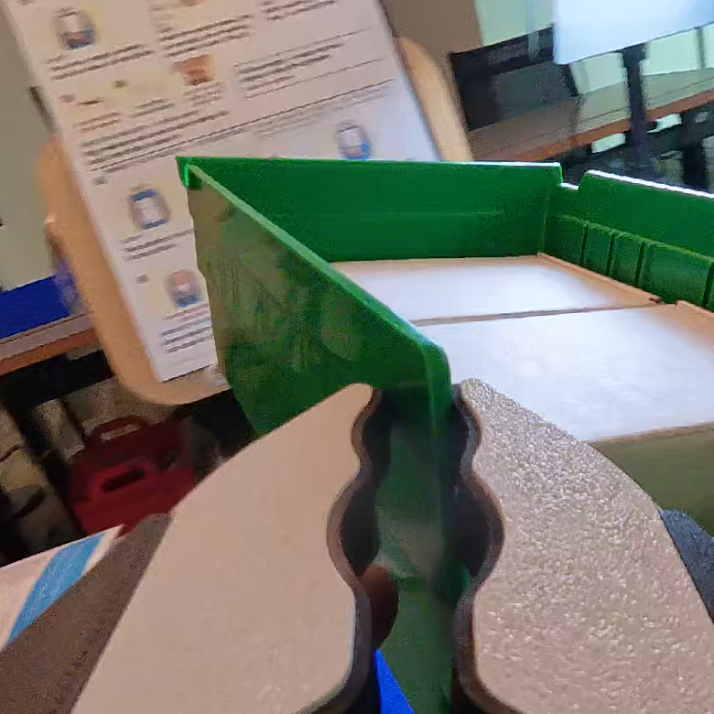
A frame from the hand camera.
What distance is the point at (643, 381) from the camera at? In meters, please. 0.236 m
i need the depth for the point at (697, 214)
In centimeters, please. 31.6 cm
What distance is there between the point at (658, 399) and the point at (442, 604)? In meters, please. 0.119 m
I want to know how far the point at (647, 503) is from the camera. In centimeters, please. 9.2 cm
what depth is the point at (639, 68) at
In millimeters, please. 853 mm
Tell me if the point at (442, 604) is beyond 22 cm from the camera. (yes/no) No
